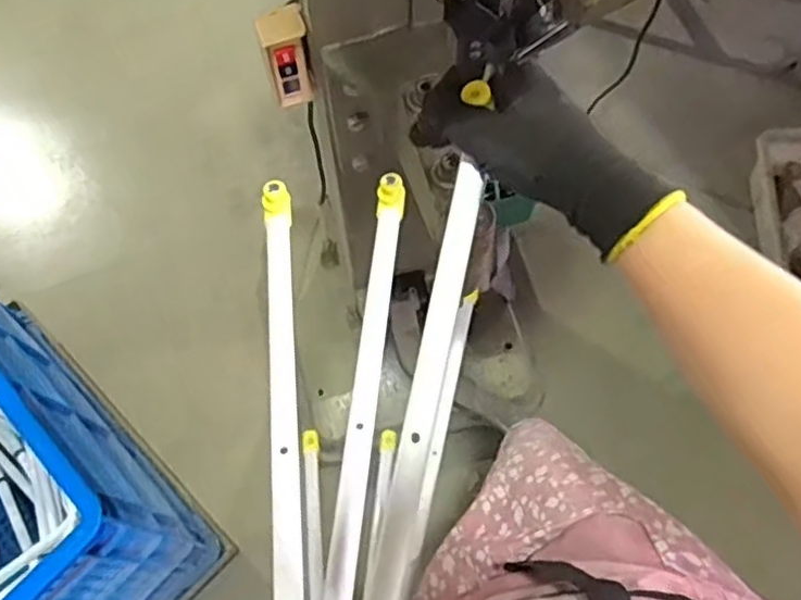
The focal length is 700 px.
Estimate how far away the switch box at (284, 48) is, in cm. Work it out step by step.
Opposite edges: (276, 8), (301, 104)
Actual size ≈ 11.0 cm
Size in pixels = √((301 − 276)² + (104 − 8)²) = 99 px
Depth = focal length × actual size ÷ size in pixels = 700 × 11.0 ÷ 99 = 77.8 cm
